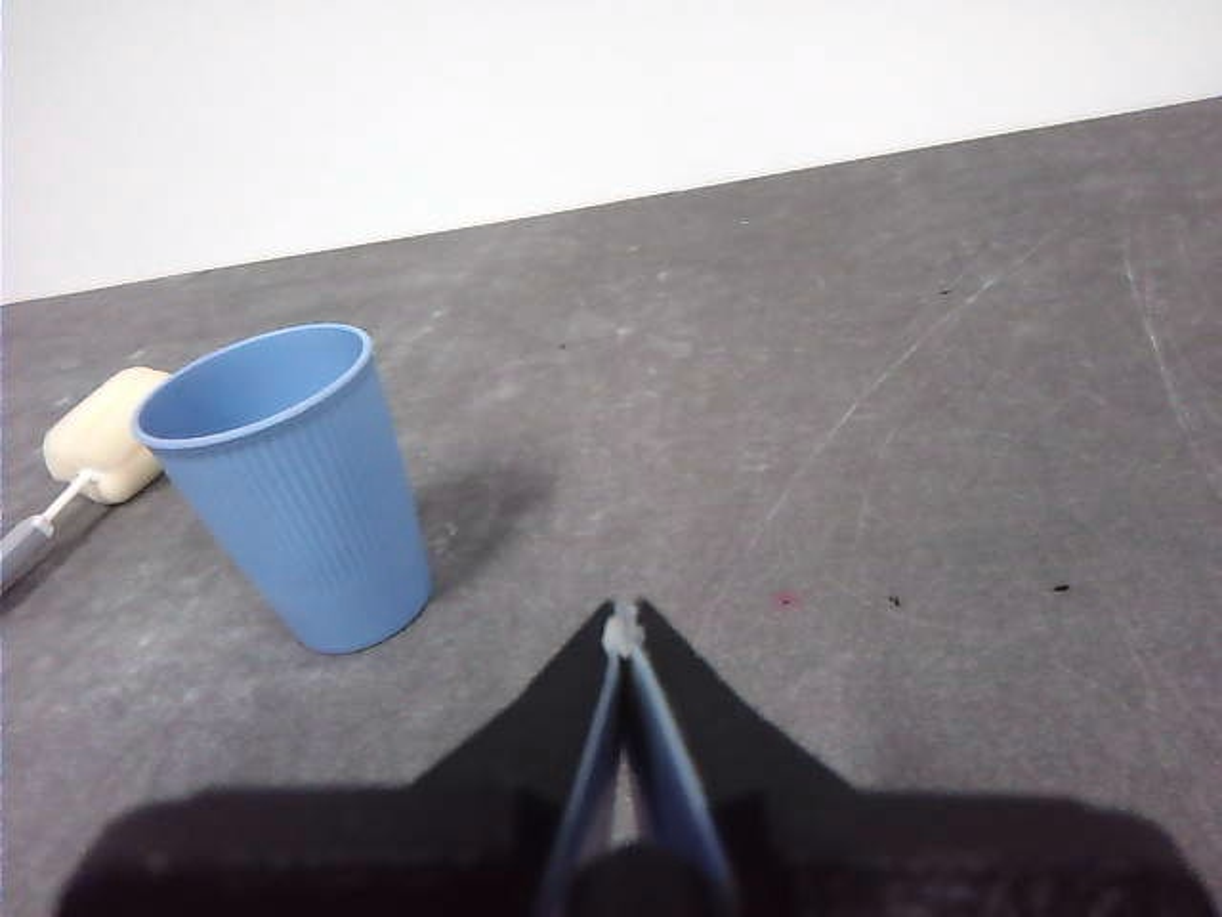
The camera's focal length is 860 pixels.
How far into the scene is the blue cup at (x=270, y=430), counting from the camera?
A) 574 mm
B) 261 mm
C) 119 mm
B

How long is the blue cup at (x=270, y=430) in reality?
A) 119 mm
B) 171 mm
C) 82 mm
A

Width of the blue cup at (x=270, y=430) please.
A) 125 mm
B) 21 mm
C) 38 mm
D) 69 mm
D

